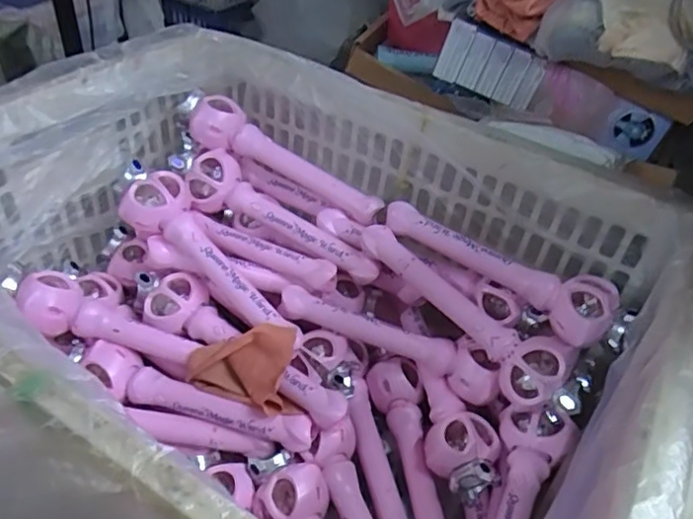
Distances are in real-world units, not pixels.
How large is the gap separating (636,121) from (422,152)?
30.1 centimetres

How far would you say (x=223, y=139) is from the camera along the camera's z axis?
92.3 centimetres

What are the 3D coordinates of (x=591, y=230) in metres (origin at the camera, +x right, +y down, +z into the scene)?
(0.324, -0.038, 0.769)

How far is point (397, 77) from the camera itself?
37.61 inches

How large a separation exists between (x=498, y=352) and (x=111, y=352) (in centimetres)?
52.2

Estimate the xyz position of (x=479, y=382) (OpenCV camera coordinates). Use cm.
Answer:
(18.0, 16.7, 79.0)

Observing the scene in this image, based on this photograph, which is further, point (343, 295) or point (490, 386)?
point (343, 295)

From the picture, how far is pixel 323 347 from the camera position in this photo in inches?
33.03

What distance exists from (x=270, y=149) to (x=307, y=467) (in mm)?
488

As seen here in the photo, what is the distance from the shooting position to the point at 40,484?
16.80 inches

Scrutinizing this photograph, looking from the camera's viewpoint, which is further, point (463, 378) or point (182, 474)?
point (463, 378)

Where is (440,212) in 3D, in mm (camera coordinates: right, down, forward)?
(144, -72, 890)

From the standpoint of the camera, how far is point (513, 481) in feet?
2.35

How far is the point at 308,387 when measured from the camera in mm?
765

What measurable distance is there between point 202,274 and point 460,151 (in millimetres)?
412

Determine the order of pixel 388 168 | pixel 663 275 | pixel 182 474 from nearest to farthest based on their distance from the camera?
pixel 182 474 → pixel 663 275 → pixel 388 168

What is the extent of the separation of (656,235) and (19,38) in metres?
1.30

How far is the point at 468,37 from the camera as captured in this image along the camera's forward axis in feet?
2.72

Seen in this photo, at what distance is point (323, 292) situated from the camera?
0.89 m

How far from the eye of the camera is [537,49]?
2.510 ft

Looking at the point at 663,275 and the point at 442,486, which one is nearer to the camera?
the point at 663,275

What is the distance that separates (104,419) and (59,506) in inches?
3.28

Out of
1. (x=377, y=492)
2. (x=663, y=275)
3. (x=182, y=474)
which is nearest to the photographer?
(x=182, y=474)
